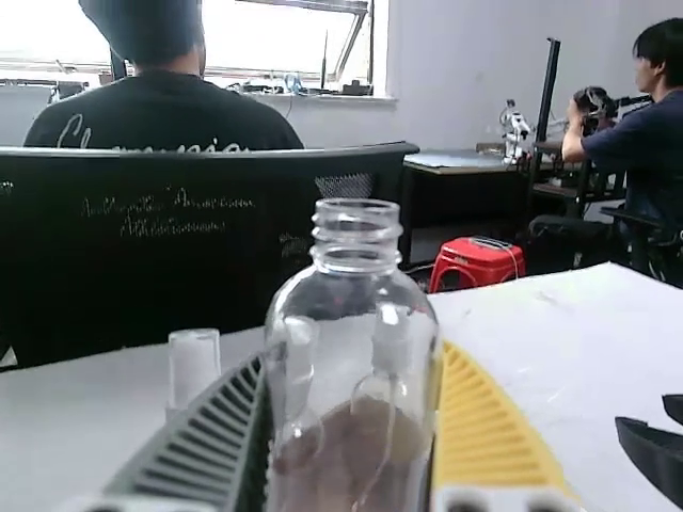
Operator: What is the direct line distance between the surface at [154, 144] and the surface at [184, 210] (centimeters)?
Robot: 23.2
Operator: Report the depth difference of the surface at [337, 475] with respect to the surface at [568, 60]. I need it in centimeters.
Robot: -275.1
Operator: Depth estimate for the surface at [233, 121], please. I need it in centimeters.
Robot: 72.2
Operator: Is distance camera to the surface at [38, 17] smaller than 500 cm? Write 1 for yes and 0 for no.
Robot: 1
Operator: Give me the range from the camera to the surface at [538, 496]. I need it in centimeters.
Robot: 7.3
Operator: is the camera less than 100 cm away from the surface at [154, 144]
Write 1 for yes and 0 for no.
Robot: 1
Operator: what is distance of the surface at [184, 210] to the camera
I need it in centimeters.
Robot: 49.8
